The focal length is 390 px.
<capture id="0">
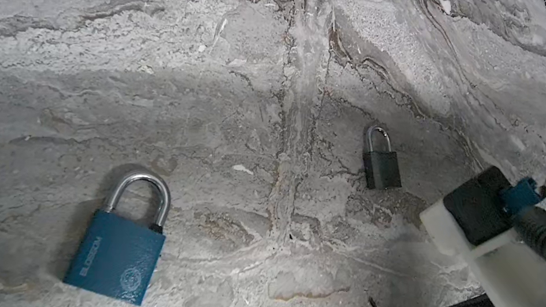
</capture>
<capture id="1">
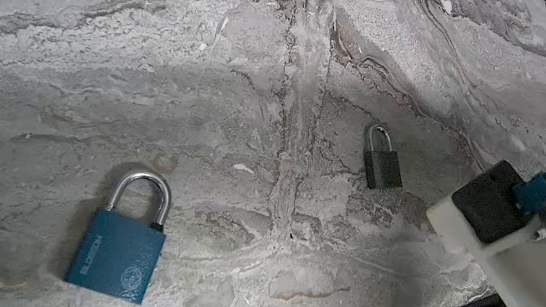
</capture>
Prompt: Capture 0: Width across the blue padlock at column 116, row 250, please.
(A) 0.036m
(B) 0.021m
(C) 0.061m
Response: (A)

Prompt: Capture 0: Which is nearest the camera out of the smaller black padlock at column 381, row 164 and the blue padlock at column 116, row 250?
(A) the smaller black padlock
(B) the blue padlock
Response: (B)

